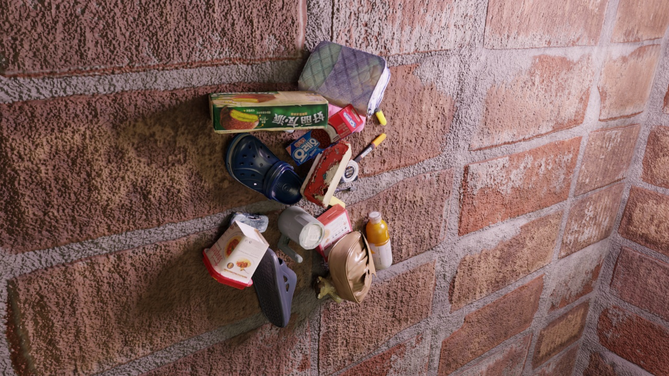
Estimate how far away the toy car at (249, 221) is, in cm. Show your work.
Edges: (231, 216), (268, 225)
Actual size ≈ 9.3 cm
Apparent size = √((268 − 231)² + (225 − 216)²) = 38 px
Focal length ≈ 480 px
Distance from the camera = focal length × actual size ÷ apparent size = 480 × 9.3 ÷ 38 = 117.5 cm
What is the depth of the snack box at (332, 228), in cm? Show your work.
Edges: (348, 213), (315, 248)
Actual size ≈ 13.2 cm
Apparent size = √((348 − 315)² + (248 − 213)²) = 48 px
Distance from the camera = focal length × actual size ÷ apparent size = 480 × 13.2 ÷ 48 = 132.0 cm
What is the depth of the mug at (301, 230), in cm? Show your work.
Edges: (279, 215), (318, 245)
Actual size ≈ 12.6 cm
Apparent size = √((318 − 279)² + (245 − 215)²) = 49 px
Distance from the camera = focal length × actual size ÷ apparent size = 480 × 12.6 ÷ 49 = 123.4 cm
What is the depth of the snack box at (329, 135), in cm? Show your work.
Edges: (290, 155), (358, 114)
Actual size ≈ 18.4 cm
Apparent size = √((358 − 290)² + (155 − 114)²) = 79 px
Distance from the camera = focal length × actual size ÷ apparent size = 480 × 18.4 ÷ 79 = 111.8 cm
